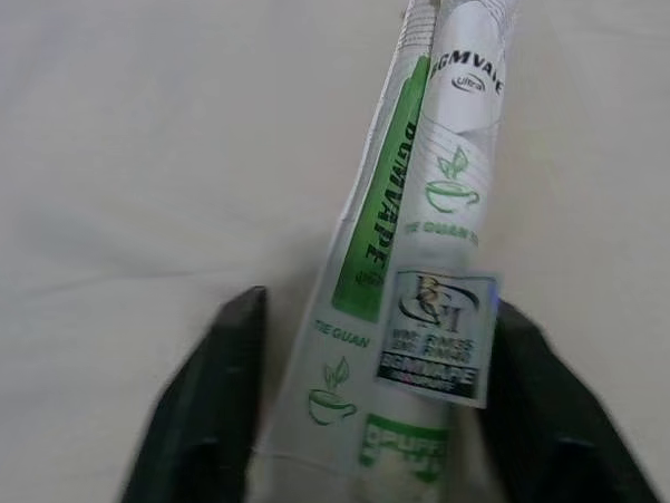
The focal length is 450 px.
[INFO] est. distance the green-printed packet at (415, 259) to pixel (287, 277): 3.8 cm
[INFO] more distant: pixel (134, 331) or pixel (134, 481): pixel (134, 331)
